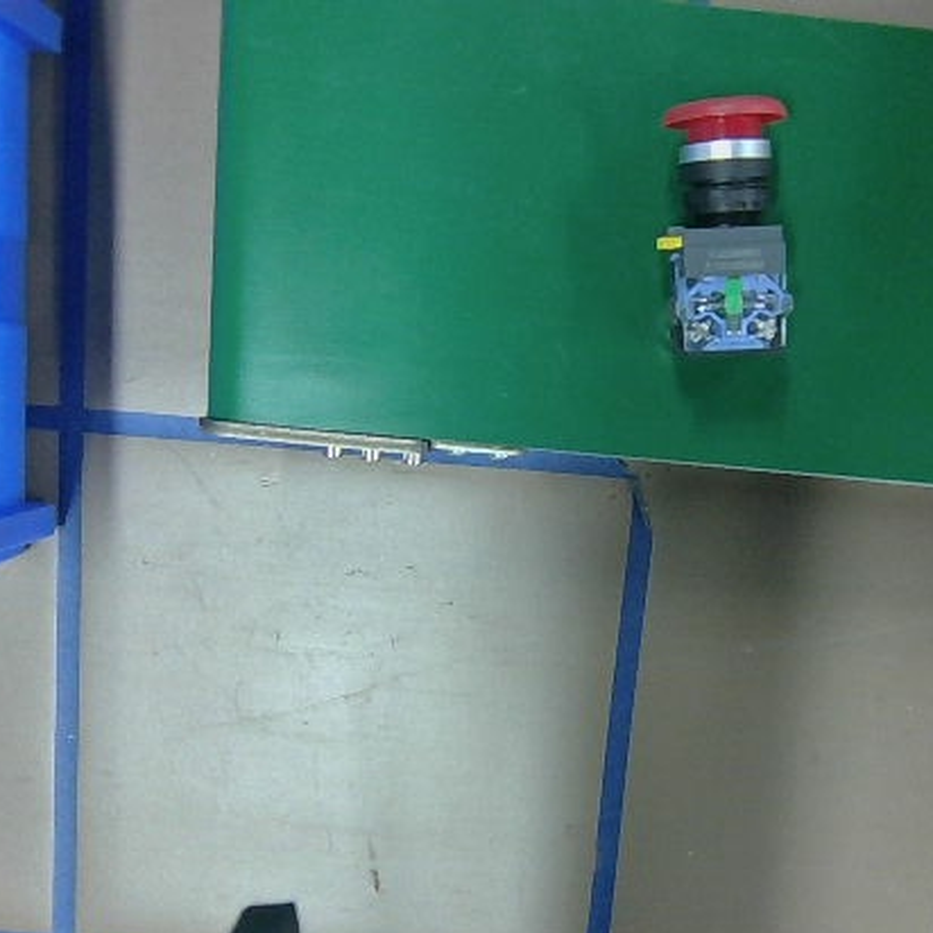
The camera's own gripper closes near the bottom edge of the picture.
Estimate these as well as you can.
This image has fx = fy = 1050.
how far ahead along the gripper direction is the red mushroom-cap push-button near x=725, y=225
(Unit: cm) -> 20.9
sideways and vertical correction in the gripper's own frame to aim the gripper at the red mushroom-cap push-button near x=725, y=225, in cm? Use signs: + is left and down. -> (-4.5, -14.3)
